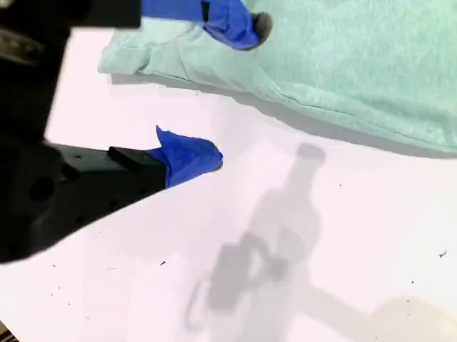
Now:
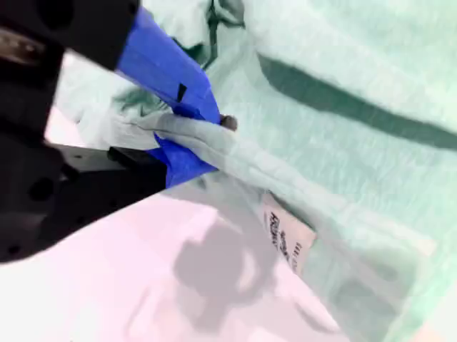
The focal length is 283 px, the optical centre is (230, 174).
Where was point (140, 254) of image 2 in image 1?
[217, 195]
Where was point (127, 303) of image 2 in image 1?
[213, 240]
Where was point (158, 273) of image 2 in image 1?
[237, 208]
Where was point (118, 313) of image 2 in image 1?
[205, 250]
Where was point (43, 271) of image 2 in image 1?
[124, 229]
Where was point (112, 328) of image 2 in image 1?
[202, 262]
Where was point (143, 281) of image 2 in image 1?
[224, 218]
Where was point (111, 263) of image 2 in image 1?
[189, 209]
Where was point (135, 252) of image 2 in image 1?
[212, 195]
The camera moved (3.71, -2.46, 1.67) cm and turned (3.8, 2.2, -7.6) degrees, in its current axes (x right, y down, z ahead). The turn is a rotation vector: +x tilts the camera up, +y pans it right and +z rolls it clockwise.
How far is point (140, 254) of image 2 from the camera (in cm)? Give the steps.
Match in image 1: (217, 195)
Lens distortion: small
Corrected for the turn = (217, 195) rotated by (-3.8, -2.2, 7.6) degrees = (202, 211)
Parallax in x = 202 - 140 = 62 px
Pixels from centre = 202 - 230 = -28 px
Depth = (focal length · move right - pixels from centre · move ahead) / parallax = (283 · 3.71 - (-28) · 1.67) / 62 = (1049.93 - (-46.76)) / 62 = 1096.69 / 62 = 17.7 cm
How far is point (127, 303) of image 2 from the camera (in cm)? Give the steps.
Match in image 1: (213, 240)
Lens distortion: small
Corrected for the turn = (213, 240) rotated by (-3.8, -2.2, 7.6) degrees = (192, 257)
Parallax in x = 192 - 127 = 65 px
Pixels from centre = 192 - 230 = -38 px
Depth = (focal length · move right - pixels from centre · move ahead) / parallax = (283 · 3.71 - (-38) · 1.67) / 65 = (1049.93 - (-63.46)) / 65 = 1113.39 / 65 = 17.1 cm
